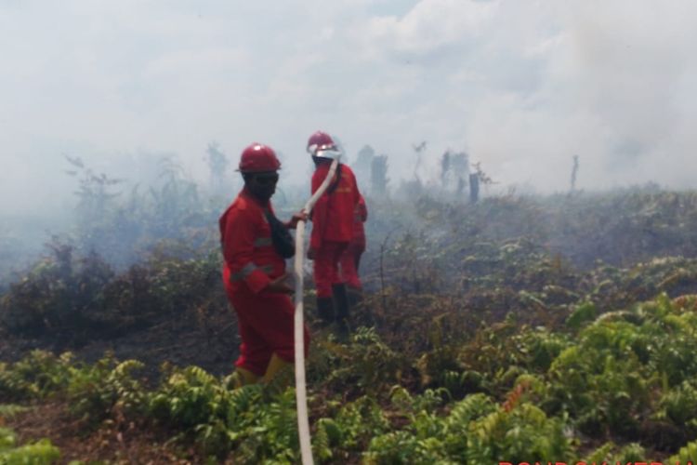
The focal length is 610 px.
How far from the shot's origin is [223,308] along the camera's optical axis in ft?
24.1

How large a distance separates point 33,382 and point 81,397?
1.36 meters

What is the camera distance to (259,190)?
465 cm

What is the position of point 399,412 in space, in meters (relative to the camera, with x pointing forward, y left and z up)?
(4.40, -0.37, -1.31)

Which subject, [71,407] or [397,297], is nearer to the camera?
[71,407]

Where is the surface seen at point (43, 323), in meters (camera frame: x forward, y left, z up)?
(7.56, 3.82, -1.13)

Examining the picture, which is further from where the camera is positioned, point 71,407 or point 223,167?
point 223,167

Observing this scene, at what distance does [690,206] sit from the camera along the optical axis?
13648 millimetres

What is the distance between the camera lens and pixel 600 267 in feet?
30.3

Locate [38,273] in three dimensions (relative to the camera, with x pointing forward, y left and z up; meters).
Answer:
(8.41, 4.31, -0.57)

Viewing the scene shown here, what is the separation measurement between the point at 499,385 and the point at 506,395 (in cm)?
42

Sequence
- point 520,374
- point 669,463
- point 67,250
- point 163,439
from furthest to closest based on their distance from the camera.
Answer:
point 67,250 > point 520,374 > point 163,439 > point 669,463

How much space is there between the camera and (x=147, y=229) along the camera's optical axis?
50.9ft

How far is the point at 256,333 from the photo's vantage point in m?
4.80

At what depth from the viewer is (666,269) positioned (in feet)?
27.8

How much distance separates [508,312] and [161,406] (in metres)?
4.30

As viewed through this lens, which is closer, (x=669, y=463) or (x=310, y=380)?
(x=669, y=463)

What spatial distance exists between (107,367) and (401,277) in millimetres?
4678

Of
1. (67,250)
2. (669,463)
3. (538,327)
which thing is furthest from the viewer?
(67,250)

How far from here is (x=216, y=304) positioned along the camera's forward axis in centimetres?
744

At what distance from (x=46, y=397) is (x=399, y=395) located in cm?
306

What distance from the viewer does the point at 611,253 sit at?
36.0ft

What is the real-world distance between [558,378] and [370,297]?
9.61 feet
